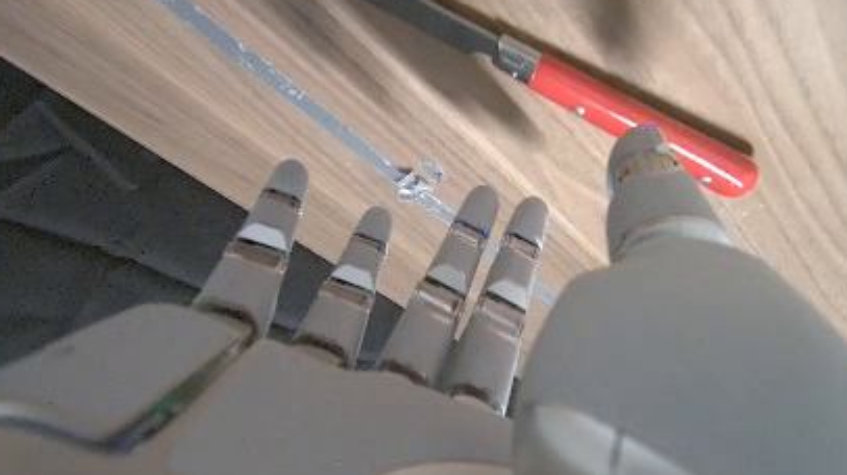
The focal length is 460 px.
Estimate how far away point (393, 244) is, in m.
0.389
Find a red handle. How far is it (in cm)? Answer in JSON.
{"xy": [722, 169], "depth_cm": 15.8}
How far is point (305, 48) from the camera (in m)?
0.207
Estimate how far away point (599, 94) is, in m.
0.154
